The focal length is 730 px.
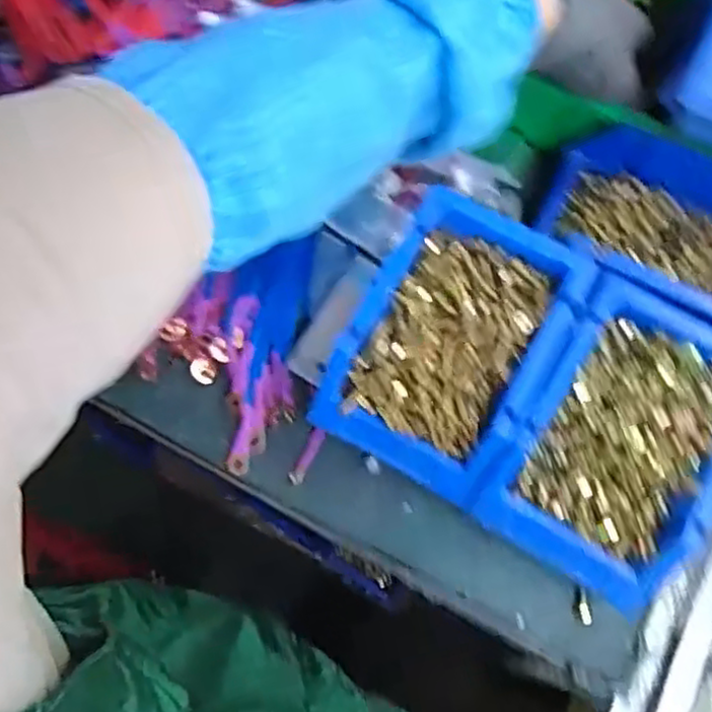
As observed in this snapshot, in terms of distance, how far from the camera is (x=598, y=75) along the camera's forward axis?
0.425 metres

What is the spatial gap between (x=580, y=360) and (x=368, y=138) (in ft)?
0.581

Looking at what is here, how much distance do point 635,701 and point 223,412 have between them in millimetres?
298

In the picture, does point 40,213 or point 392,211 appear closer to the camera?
point 40,213

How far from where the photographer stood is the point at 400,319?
422mm

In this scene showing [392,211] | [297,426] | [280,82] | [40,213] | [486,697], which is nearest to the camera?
[40,213]

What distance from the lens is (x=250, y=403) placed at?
44.8cm

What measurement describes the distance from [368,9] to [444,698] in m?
0.699

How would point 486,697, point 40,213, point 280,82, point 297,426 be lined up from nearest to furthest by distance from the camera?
point 40,213 → point 280,82 → point 297,426 → point 486,697

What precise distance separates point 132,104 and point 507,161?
30.5 cm

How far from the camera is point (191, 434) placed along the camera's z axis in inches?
17.62

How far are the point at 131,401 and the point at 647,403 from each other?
1.007 ft

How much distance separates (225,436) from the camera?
17.65 inches

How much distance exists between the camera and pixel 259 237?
293mm

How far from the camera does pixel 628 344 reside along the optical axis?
1.351 ft

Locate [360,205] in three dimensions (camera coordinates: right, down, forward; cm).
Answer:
(0.3, -10.1, 48.8)

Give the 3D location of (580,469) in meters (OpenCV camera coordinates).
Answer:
(0.126, 0.063, 0.406)

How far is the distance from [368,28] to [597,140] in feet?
0.697

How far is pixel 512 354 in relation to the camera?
40.8cm

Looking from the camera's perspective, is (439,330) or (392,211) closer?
(439,330)

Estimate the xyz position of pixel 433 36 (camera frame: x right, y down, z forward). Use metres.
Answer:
(0.036, -0.149, 0.337)

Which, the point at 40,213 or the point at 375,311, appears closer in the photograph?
the point at 40,213

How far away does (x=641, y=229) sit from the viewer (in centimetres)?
46.3
